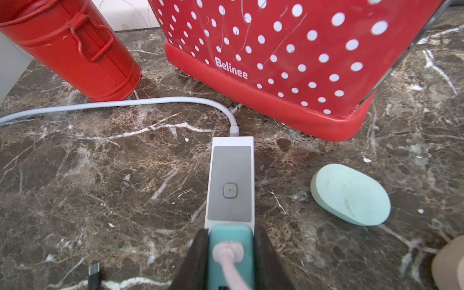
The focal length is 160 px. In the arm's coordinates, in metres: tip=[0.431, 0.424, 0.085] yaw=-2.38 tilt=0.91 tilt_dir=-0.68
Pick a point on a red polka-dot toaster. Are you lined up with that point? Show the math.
Red polka-dot toaster: pixel (302, 58)
Spot straight below the gripper: (232, 236)
Error right in the image ≈ 0.054 m
Error up in the image ≈ 0.113 m
Image right, in the arm's axes = (cos(yaw), sin(yaw)) = (cos(-2.38), sin(-2.38)) = (-0.724, -0.690)
Image up, in the arm's axes = (-sin(yaw), cos(yaw)) = (0.690, -0.724)
Move = error right × image right + error up × image up = 0.054 × (-0.724, -0.690) + 0.113 × (0.690, -0.724) = (0.039, -0.119) m
New position = tip + move = (0.431, 0.424) + (0.039, -0.119) = (0.470, 0.305) m
Distance to move = √(0.039² + (-0.119)²) = 0.125 m
Lined up (within 0.02 m)? 0.125 ≥ 0.02, so no
